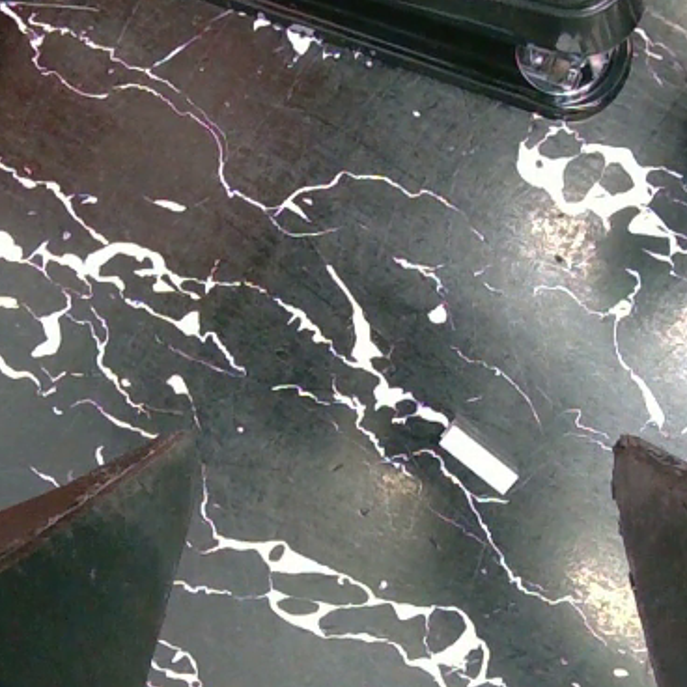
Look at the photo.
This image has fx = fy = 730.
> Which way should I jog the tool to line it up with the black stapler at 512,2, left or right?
Right
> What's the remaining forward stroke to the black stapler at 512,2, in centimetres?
Approximately 8.5 centimetres
